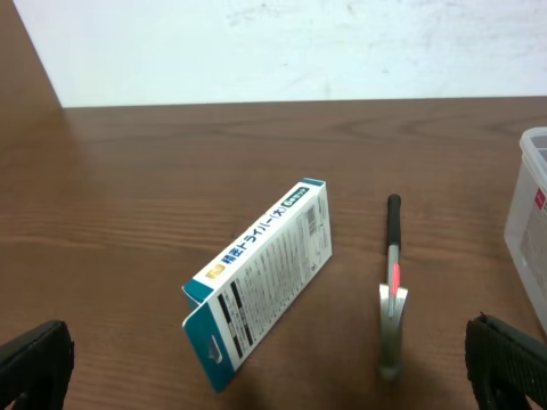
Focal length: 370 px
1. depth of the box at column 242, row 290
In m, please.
0.230 metres or so.
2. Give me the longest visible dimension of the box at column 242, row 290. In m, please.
I'd guess 0.146 metres.
